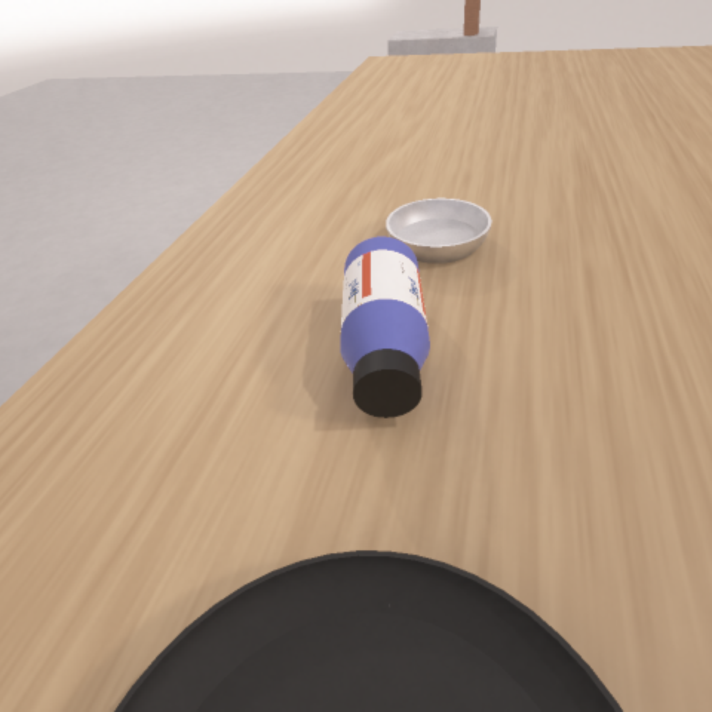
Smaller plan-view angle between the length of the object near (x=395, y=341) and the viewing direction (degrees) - 5 deg
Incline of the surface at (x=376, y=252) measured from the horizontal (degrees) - 5 deg
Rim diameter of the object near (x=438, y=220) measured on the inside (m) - 0.067 meters
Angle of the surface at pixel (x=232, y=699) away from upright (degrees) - 90 deg
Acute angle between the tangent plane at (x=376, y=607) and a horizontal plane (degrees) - 21 deg
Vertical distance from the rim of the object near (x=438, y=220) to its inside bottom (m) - 0.013 meters
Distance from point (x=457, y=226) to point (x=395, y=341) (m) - 0.175 meters
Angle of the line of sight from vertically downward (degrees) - 49 deg
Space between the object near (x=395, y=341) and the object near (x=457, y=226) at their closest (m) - 0.033 meters
